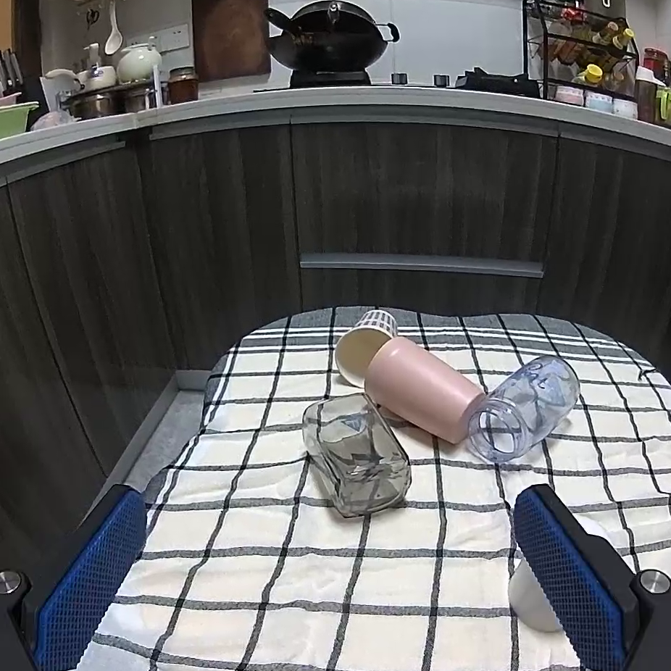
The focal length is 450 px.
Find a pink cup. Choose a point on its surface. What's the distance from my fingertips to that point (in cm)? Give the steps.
Where the fingertips would meet: at (329, 479), depth: about 13.1 cm
Pink cup: at (421, 388), depth: about 41.6 cm
Forward = object depth - fingertip depth = 41.6 - 13.1 = 28.5 cm
Right of the fingertips: about 8.6 cm
Down from the fingertips: about -1.1 cm
Straight-line distance = sqrt(forward^2 + right^2 + down^2) = sqrt(28.5^2 + 8.6^2 + (-1.1)^2) = 29.8 cm
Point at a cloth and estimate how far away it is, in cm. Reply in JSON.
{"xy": [284, 653], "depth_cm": 24.9}
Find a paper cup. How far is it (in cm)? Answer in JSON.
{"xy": [377, 326], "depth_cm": 48.4}
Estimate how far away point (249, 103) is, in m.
0.82
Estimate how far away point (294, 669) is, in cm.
23.8
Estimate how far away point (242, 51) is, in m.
1.22
